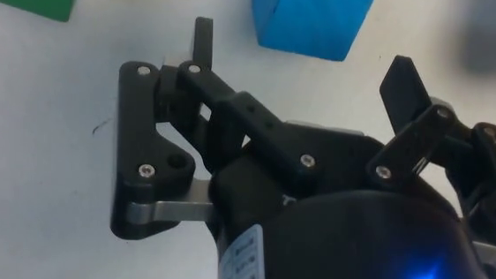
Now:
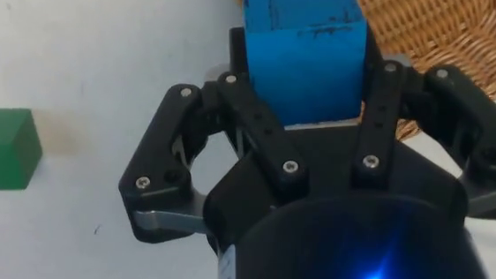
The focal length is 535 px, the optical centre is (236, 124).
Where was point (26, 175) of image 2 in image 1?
[73, 0]
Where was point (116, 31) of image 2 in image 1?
out of view
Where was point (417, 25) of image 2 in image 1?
out of view
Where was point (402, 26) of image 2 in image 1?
out of view
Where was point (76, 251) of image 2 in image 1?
[51, 149]
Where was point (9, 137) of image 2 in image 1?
out of view
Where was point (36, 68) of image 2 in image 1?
out of view
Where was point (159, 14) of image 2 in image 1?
out of view
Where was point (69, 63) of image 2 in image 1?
out of view
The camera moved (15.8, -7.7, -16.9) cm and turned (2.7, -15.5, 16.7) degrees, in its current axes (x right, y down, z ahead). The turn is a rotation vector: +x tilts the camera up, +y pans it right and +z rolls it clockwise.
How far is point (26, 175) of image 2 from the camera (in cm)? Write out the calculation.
Match in image 1: (73, 0)
Lens distortion: small
Without the rotation = (73, 0) rotated by (-2.7, 15.5, -16.7) degrees = (198, 60)
Shift in x = 198 - 26 = 172 px
Pixels from centre = 198 - 236 = -38 px
Depth = (focal length · move right - pixels from centre · move ahead) / shift = (535 · 15.8 - (-38) · (-16.9)) / 172 = (8453 - 642.2) / 172 = 7810.8 / 172 = 45.4 cm
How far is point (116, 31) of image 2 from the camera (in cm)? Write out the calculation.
Match in image 1: out of view, so can't triangulate
Depth ≈ 42.5 cm
